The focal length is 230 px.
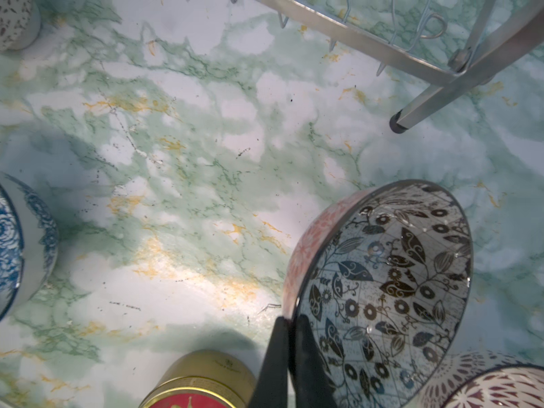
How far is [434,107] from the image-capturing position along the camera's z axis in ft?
0.482

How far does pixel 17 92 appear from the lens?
0.211 meters

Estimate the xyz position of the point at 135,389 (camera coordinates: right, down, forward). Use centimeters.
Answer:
(-11.9, 15.2, 20.8)

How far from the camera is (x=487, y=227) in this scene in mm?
193

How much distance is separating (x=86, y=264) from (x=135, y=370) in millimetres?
97

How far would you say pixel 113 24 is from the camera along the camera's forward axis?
206 millimetres

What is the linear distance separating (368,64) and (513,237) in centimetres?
19.3

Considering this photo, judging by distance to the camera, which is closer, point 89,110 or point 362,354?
point 362,354

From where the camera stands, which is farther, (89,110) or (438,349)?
(89,110)

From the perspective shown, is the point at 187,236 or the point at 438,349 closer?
the point at 438,349

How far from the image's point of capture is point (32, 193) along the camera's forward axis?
17.2cm

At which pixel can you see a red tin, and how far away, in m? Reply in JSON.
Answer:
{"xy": [201, 381], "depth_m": 0.170}

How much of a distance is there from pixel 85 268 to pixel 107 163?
0.088 meters

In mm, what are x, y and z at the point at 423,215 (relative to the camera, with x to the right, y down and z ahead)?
(92, 6, 134)

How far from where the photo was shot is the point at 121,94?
0.678 feet

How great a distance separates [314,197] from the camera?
0.200 metres

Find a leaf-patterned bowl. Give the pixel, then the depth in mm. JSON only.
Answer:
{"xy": [388, 282], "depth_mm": 154}

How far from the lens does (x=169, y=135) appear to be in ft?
0.673

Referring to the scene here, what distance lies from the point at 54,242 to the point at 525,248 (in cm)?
38.7
